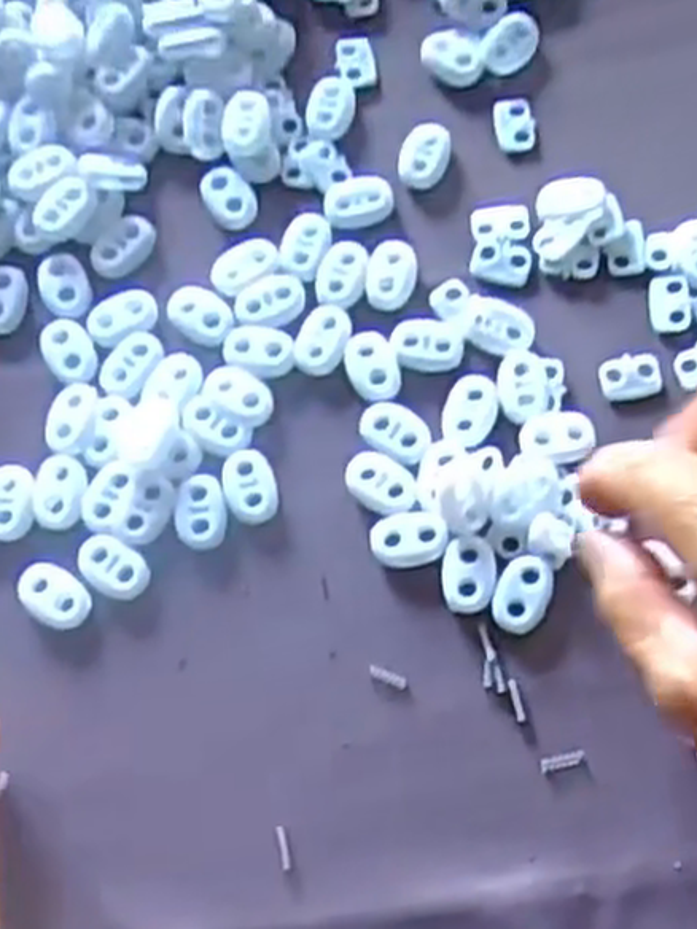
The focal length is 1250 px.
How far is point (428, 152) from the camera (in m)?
0.41
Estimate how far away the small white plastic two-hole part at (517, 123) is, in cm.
41.2
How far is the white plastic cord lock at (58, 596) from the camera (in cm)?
36.2
